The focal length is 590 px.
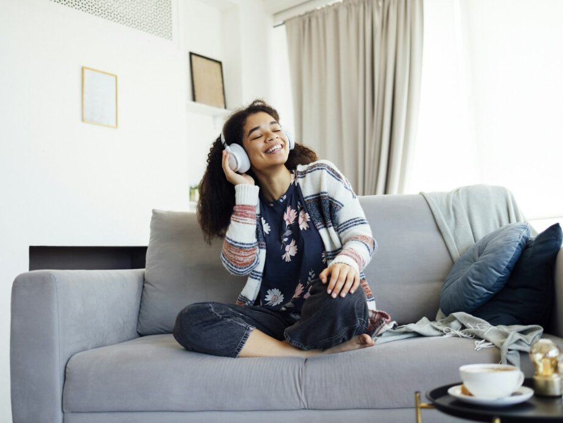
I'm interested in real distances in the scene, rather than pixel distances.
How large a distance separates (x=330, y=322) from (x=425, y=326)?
0.31 m

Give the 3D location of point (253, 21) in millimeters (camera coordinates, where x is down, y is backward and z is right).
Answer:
(-1424, -4416, -208)

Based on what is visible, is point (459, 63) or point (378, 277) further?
point (459, 63)

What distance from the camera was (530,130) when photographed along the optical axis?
3.25 metres

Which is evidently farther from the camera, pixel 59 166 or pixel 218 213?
pixel 59 166

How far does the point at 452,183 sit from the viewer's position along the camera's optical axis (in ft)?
11.8

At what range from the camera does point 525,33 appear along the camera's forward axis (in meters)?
3.30

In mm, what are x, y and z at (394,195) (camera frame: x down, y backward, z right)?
(-59, -2159, 420)

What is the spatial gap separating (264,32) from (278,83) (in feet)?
1.31

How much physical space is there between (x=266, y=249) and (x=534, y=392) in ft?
3.52

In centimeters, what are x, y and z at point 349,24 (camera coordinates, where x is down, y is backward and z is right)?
(-127, -397, 46)

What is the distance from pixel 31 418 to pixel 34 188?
1410 mm

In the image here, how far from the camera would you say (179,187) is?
11.4ft

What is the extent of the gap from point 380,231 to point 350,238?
33 cm

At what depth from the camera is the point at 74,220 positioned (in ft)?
9.53

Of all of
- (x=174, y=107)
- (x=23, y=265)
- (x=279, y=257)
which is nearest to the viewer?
(x=279, y=257)

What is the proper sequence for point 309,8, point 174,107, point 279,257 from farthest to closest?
point 309,8 > point 174,107 > point 279,257

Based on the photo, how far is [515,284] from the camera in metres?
1.65

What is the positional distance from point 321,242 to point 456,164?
203 centimetres

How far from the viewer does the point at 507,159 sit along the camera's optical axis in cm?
335

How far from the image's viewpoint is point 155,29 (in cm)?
347

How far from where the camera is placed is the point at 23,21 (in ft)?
9.15

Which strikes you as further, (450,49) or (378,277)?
(450,49)
